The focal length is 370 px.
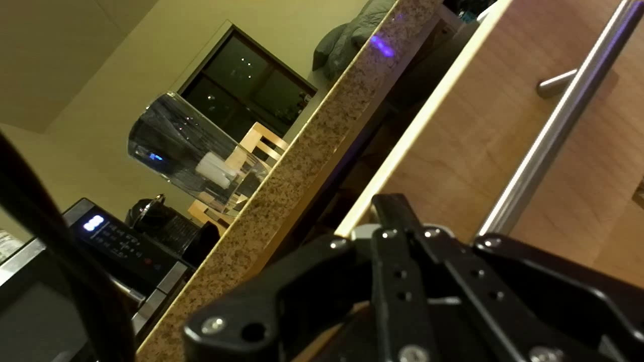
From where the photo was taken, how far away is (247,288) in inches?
3.90

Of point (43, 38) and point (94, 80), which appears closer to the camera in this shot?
point (43, 38)

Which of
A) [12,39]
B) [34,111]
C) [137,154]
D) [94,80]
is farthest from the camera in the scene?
[94,80]

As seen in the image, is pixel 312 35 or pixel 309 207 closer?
pixel 309 207

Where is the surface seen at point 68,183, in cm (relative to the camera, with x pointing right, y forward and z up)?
(-280.6, 405.0, -1.6)

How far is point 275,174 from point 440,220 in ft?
0.66

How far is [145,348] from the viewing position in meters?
0.33

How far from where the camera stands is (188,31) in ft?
15.23

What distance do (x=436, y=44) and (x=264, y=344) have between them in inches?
18.62

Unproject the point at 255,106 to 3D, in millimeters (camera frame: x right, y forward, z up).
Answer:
(-890, 4807, 978)

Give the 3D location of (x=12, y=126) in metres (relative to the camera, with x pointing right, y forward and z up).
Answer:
(-3.338, 3.956, 0.593)

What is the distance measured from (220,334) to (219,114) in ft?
16.29

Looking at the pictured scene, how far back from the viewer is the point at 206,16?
467.2 cm

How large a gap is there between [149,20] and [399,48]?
5.10 m

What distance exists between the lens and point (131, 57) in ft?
14.89

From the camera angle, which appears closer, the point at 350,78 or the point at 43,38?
the point at 350,78

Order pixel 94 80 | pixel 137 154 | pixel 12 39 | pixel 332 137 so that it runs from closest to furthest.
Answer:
pixel 332 137
pixel 137 154
pixel 12 39
pixel 94 80

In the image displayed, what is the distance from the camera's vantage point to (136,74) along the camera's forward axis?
4.55 metres

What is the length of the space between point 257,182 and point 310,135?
1.348 feet

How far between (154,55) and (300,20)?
1.90 metres

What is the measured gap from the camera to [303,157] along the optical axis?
36.0cm

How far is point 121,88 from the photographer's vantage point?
451.7cm

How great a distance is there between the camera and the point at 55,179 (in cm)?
399.8
